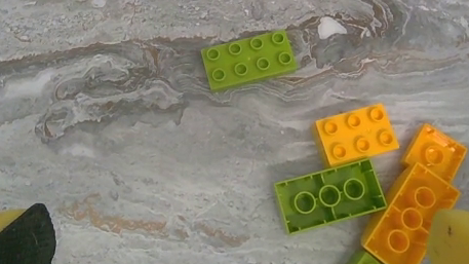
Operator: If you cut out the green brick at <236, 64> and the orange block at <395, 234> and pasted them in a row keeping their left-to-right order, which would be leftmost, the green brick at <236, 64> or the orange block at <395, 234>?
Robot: The green brick
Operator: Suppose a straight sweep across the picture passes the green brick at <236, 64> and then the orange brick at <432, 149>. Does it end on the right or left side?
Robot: Right
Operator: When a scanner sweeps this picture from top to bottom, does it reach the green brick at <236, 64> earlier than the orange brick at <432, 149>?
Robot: Yes
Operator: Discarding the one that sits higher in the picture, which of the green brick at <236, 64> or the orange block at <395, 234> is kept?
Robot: The orange block
